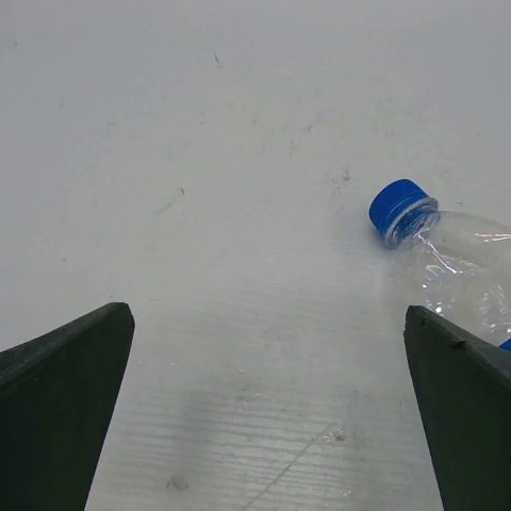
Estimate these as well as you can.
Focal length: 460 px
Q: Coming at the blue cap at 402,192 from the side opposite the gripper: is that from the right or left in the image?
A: right
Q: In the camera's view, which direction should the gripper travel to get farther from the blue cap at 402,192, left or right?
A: left
